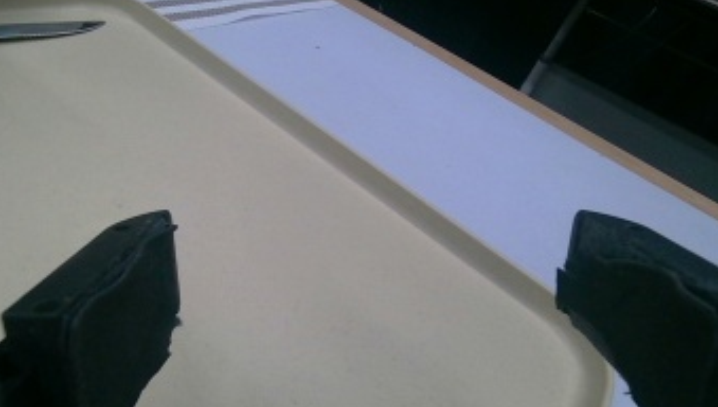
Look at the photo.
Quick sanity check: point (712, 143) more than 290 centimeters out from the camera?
No

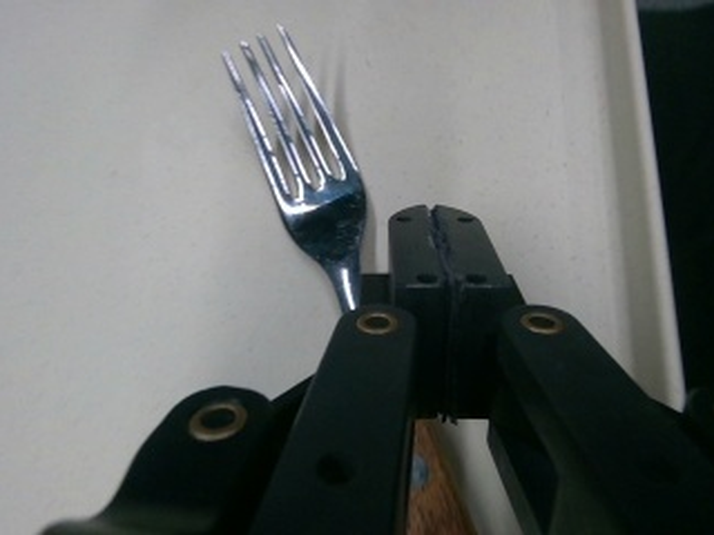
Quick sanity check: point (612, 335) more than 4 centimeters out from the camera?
Yes

